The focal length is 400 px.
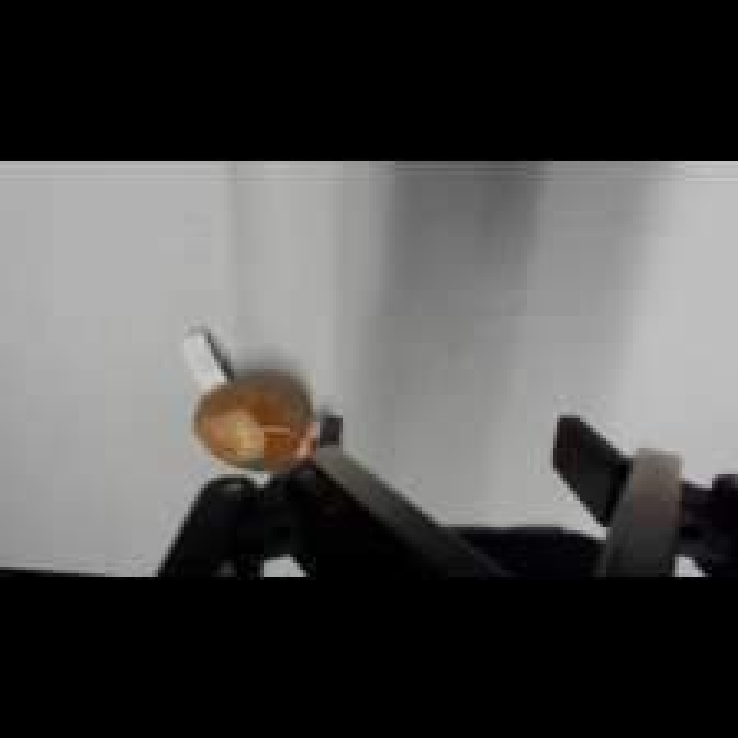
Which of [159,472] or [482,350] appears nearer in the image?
[482,350]

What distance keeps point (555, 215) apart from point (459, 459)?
262 millimetres

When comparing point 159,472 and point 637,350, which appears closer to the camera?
point 637,350

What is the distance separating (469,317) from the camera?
0.40 metres

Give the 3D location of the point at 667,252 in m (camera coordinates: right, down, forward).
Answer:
(0.272, -0.112, 0.366)

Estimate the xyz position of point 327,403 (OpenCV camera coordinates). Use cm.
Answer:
(-4.6, 3.2, 43.1)

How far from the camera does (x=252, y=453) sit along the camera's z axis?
0.36 metres

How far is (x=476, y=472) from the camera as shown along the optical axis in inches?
17.55

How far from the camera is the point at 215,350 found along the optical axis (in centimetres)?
42.2

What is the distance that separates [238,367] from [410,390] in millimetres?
184

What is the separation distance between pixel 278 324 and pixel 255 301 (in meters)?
0.03

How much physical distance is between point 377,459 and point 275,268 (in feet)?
0.76

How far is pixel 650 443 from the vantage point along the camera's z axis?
42.2cm

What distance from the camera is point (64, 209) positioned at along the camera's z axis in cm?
38.5

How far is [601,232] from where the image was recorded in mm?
364

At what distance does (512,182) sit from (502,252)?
59 millimetres

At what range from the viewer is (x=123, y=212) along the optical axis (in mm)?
383

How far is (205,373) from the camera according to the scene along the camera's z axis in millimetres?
426

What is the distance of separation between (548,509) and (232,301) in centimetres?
41.4

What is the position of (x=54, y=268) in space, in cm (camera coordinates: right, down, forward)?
(-32.0, -10.7, 40.4)

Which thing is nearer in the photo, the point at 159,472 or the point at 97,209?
the point at 97,209
